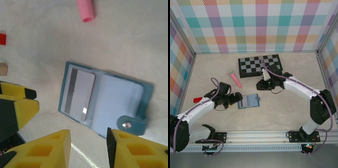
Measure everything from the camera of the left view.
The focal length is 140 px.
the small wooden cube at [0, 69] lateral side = left
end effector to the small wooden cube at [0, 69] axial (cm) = 30.6
